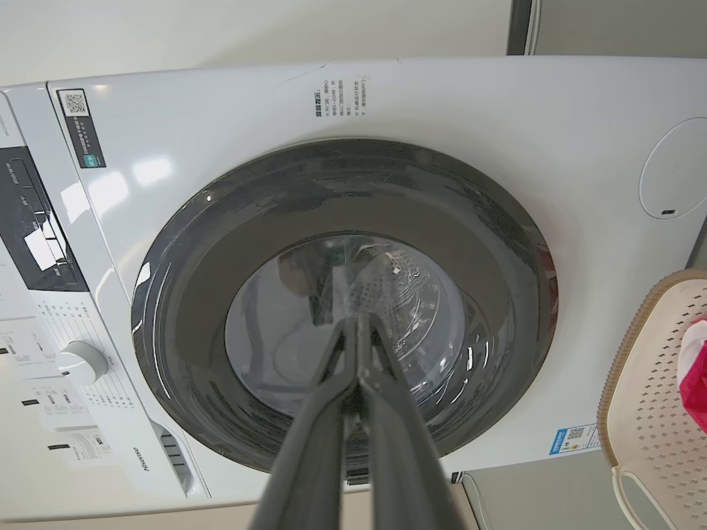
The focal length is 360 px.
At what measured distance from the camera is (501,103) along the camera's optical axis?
351 millimetres

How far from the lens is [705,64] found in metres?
0.35

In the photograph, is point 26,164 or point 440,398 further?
point 440,398

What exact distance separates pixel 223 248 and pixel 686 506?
2.040ft

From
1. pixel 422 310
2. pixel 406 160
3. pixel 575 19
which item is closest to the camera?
pixel 406 160

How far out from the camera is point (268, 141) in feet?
1.15

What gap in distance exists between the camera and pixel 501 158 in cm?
37.2

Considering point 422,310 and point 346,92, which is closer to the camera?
point 346,92

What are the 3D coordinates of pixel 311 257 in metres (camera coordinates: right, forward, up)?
(-0.045, 0.395, 0.009)

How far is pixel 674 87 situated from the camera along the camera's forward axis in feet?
1.18

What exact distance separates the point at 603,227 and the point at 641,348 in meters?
0.15

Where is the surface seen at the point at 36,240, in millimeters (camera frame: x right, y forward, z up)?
(-339, 380, 27)

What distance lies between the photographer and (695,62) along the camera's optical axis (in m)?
0.35

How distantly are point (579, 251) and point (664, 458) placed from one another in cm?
28.1

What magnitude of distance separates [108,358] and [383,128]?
1.403 ft

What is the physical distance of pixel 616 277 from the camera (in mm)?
455

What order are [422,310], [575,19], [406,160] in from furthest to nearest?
[575,19]
[422,310]
[406,160]

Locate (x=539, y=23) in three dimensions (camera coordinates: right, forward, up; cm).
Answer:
(40.4, 80.2, 52.5)

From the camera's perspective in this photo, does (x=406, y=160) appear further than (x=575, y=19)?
No

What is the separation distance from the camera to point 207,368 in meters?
0.41

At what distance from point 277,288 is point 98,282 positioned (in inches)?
7.78

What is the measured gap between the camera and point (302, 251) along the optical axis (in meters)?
0.39

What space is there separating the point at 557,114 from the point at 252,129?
296 millimetres
